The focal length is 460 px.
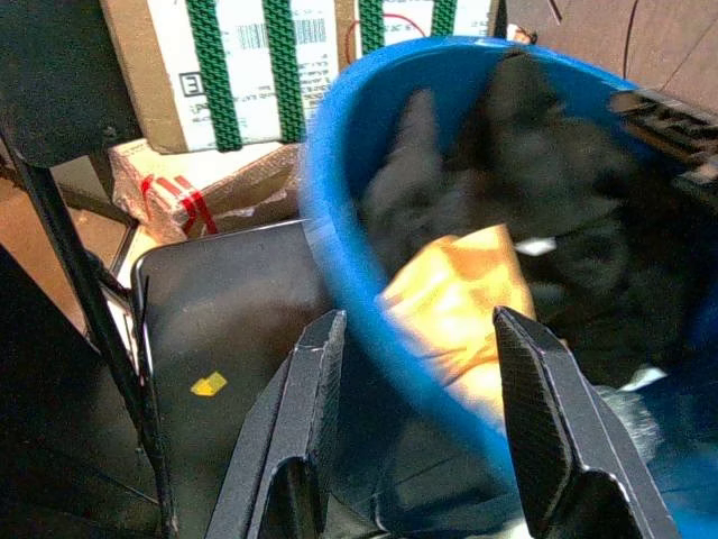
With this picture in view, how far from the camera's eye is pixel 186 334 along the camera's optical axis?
473 millimetres

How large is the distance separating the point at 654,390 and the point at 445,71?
0.817ft

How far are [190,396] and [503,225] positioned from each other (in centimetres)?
33.3

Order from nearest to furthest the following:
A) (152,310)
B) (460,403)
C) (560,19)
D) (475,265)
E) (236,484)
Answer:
(236,484) < (460,403) < (475,265) < (152,310) < (560,19)

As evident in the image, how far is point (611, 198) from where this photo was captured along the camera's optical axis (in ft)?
0.890

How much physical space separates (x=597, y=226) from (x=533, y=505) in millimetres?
225

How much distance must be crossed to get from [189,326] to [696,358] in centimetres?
43.8

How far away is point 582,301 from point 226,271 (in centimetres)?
38.3

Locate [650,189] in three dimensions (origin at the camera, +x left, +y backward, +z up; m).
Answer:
(-0.167, -0.269, 0.046)

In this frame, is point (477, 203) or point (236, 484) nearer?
point (236, 484)

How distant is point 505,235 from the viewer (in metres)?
0.260

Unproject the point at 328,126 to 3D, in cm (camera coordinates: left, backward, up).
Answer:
(1.6, -19.5, 6.0)

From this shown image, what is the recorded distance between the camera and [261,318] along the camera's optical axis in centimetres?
49.2

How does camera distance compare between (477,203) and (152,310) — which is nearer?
(477,203)

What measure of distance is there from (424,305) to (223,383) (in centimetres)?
29.2

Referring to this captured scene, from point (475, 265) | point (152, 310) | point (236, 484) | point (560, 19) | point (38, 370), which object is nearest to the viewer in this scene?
point (236, 484)

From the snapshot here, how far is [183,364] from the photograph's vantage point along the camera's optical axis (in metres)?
0.452

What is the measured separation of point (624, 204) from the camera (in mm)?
272

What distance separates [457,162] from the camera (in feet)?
0.999

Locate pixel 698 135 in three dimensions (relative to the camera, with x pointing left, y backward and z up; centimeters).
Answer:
(-16.8, -23.1, 6.7)

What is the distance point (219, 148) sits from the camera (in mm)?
274

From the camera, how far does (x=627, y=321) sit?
0.917 feet

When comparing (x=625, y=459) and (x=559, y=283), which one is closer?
(x=625, y=459)
